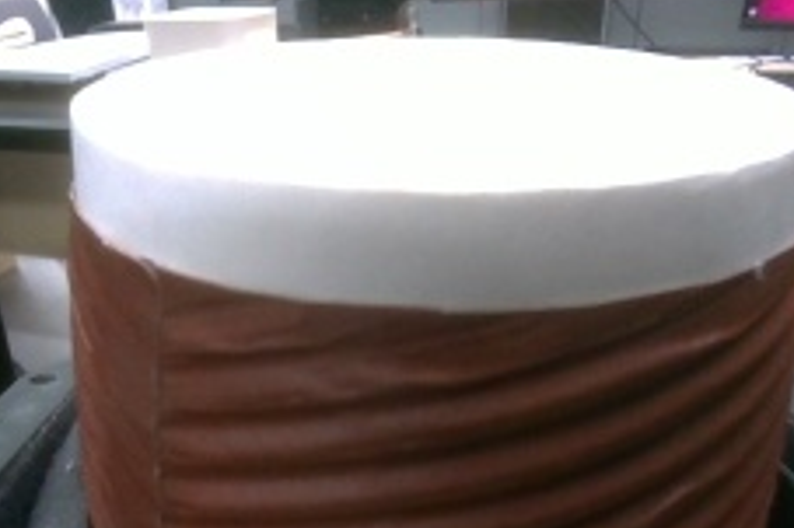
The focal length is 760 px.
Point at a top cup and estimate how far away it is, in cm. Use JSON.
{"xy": [438, 449], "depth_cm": 5.1}
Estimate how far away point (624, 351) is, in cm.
5.2
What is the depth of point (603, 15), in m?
1.60
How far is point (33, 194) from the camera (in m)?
1.69
